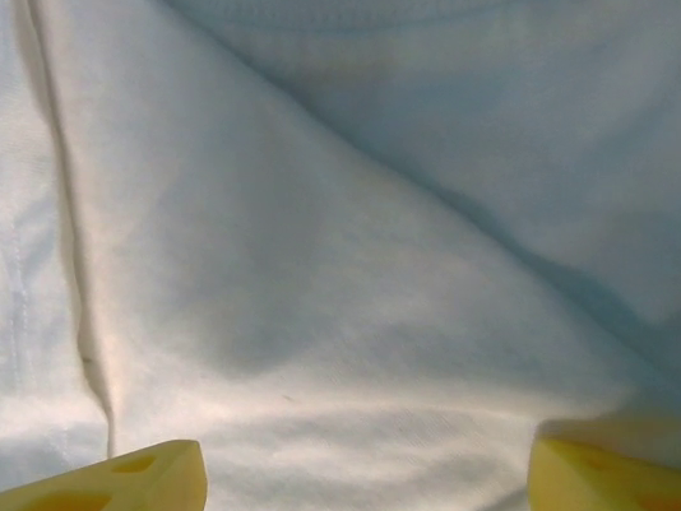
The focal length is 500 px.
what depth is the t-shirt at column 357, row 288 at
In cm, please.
roughly 9.3 centimetres
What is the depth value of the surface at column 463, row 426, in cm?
roughly 9.6 centimetres
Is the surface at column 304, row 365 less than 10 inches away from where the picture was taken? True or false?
true
